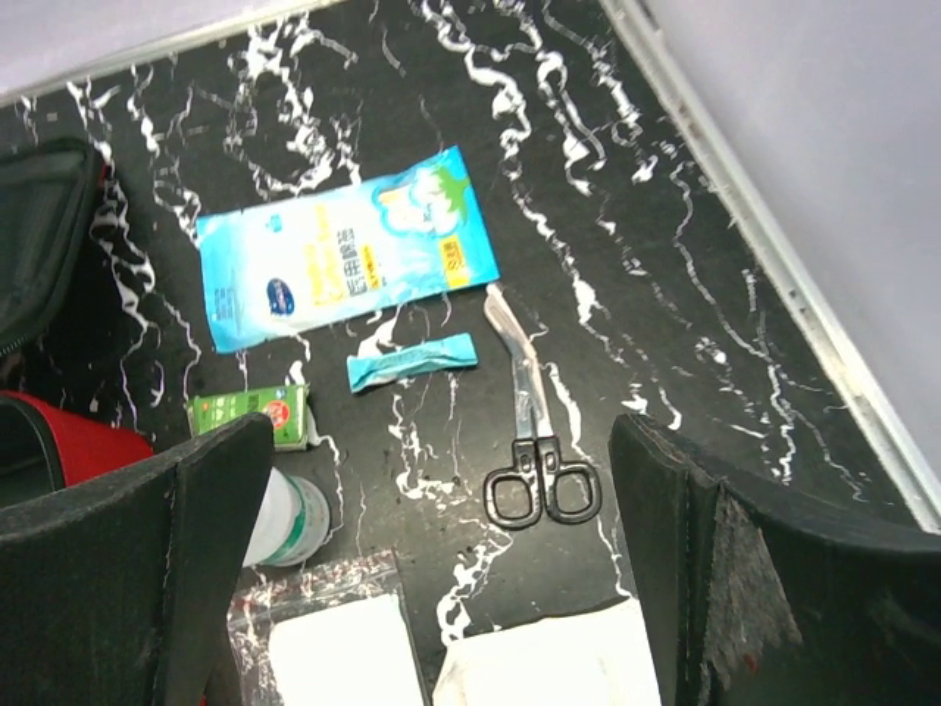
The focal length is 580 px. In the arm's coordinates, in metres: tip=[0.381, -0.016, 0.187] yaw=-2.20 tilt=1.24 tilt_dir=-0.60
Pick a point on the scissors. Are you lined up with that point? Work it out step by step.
Scissors: pixel (537, 466)
Where the gripper would land if lowered vertically: (476, 504)
Gap right in the image ≈ 0.034 m
Gap up in the image ≈ 0.020 m
Image right, in the arm's axes = (cos(yaw), sin(yaw)) = (cos(-2.20), sin(-2.20)) = (-0.589, -0.808)
Image up, in the arm's axes = (-sin(yaw), cos(yaw)) = (0.808, -0.589)
Move = gap right × image right + gap up × image up = 0.034 × (-0.589, -0.808) + 0.020 × (0.808, -0.589) = (-0.004, -0.039) m
Target = tip + move = (0.381, -0.016) + (-0.004, -0.039) = (0.377, -0.055) m
Length of the move = √((-0.004)² + (-0.039)²) = 0.039 m
Lined up (within 0.02 m)? 0.039 ≥ 0.02, so no
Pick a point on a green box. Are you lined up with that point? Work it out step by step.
Green box: pixel (283, 403)
Where the gripper would land if lowered vertically: (476, 504)
Gap right in the image ≈ -0.103 m
Gap up in the image ≈ 0.053 m
Image right, in the arm's axes = (cos(yaw), sin(yaw)) = (cos(-2.20), sin(-2.20)) = (-0.589, -0.808)
Image up, in the arm's axes = (-sin(yaw), cos(yaw)) = (0.808, -0.589)
Move = gap right × image right + gap up × image up = -0.103 × (-0.589, -0.808) + 0.053 × (0.808, -0.589) = (0.103, 0.052) m
Target = tip + move = (0.381, -0.016) + (0.103, 0.052) = (0.484, 0.036) m
Length of the move = √(0.103² + 0.052²) = 0.115 m
Lined up (within 0.02 m)? 0.115 ≥ 0.02, so no
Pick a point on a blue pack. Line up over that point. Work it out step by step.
Blue pack: pixel (296, 265)
Where the gripper would land if lowered vertically: (476, 504)
Gap right in the image ≈ -0.107 m
Gap up in the image ≈ 0.141 m
Image right, in the arm's axes = (cos(yaw), sin(yaw)) = (cos(-2.20), sin(-2.20)) = (-0.589, -0.808)
Image up, in the arm's axes = (-sin(yaw), cos(yaw)) = (0.808, -0.589)
Move = gap right × image right + gap up × image up = -0.107 × (-0.589, -0.808) + 0.141 × (0.808, -0.589) = (0.177, 0.003) m
Target = tip + move = (0.381, -0.016) + (0.177, 0.003) = (0.558, -0.013) m
Length of the move = √(0.177² + 0.003²) = 0.177 m
Lined up before the move (within 0.02 m)? 0.177 ≥ 0.02, so no
